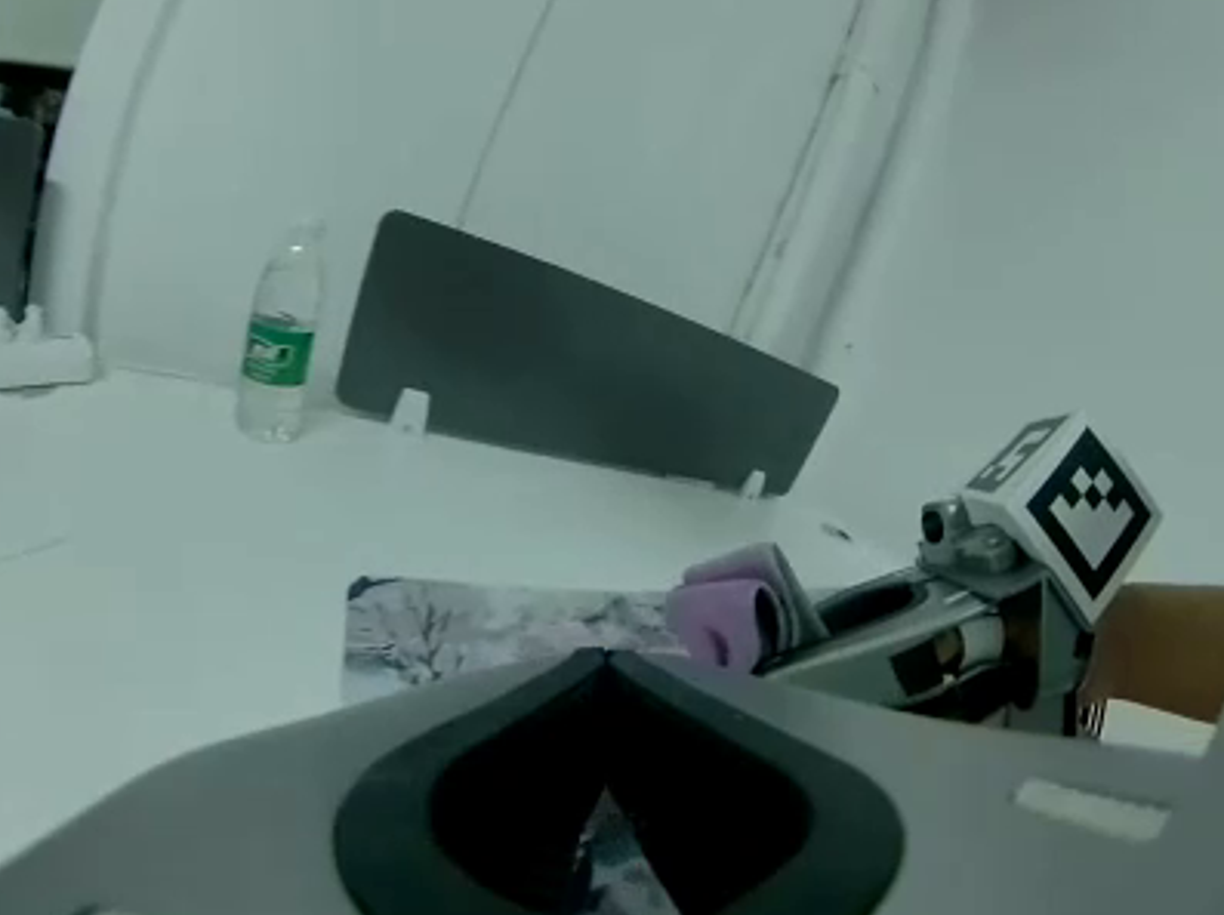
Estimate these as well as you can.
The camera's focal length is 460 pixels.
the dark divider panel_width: 9.5 inches.
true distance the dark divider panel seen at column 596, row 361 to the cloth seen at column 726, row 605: 18.4 inches.
